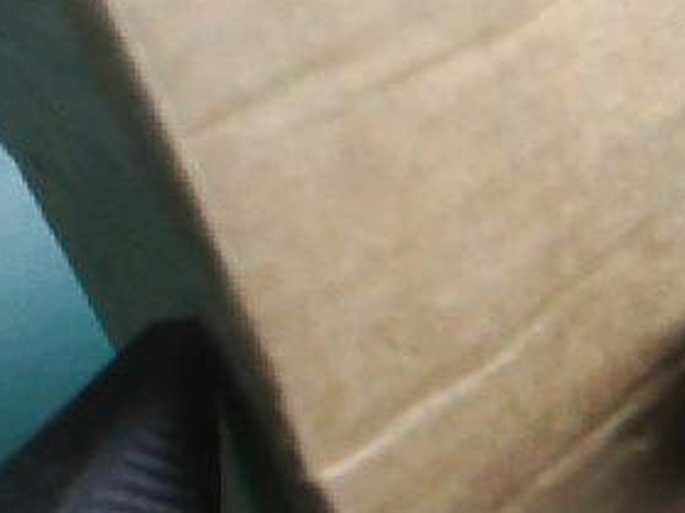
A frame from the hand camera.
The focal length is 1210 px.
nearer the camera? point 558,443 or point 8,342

Point 558,443

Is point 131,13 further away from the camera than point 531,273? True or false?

False

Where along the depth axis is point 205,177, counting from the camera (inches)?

3.6 in

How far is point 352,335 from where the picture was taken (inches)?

4.0 in

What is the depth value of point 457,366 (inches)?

4.3 in

